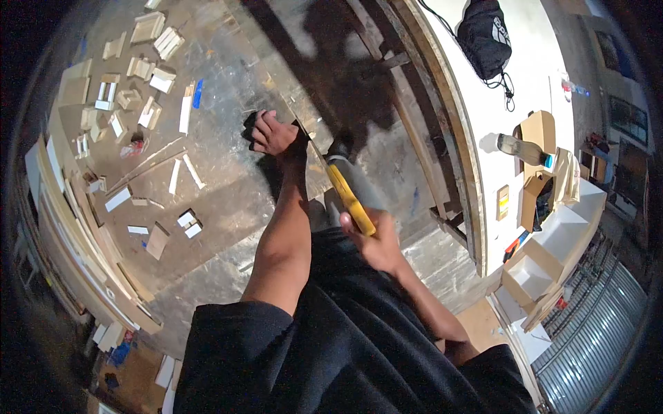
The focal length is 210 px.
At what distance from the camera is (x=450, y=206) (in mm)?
1546

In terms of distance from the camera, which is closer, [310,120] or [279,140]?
[279,140]

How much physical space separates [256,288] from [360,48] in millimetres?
1279

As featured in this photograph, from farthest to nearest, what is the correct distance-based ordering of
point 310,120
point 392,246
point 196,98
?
1. point 310,120
2. point 196,98
3. point 392,246

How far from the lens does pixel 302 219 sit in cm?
35.1

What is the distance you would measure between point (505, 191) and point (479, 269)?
1.687 ft

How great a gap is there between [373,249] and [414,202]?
1304mm

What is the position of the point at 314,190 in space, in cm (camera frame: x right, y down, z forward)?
(-5.4, -4.0, 55.4)

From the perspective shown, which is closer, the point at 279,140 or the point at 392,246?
the point at 392,246

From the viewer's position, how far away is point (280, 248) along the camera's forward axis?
0.942 ft

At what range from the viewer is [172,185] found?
46.1 cm

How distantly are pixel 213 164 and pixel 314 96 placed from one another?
2.681 feet

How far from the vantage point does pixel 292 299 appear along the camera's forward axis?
24.5cm

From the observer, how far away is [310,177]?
0.538 metres

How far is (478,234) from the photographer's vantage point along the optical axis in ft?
2.747

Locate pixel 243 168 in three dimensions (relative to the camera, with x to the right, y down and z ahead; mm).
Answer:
(-234, -96, 500)

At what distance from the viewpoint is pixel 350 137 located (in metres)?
1.220

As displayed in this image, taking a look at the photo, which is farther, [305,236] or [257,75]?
[257,75]

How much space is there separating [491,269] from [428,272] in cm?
84.1

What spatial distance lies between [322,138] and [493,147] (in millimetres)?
900

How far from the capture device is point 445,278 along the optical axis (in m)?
1.875

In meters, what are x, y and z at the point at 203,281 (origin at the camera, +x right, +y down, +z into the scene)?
(-1.065, 0.607, 1.397)

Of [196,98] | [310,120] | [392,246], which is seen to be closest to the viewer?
[392,246]
